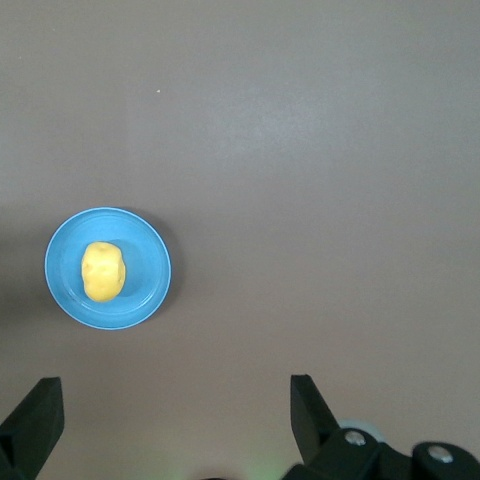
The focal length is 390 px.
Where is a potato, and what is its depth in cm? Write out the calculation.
Location: (102, 271)
Opposite edges: (104, 242), (104, 301)
Span in the image = 301 - 242 = 59 px
True span ≈ 9.0 cm
Depth = focal length × true span / span in the image = 390 × 9.0 / 59 = 59.5 cm
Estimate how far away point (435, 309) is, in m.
0.641
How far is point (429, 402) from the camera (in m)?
0.674
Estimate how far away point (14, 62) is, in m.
0.570
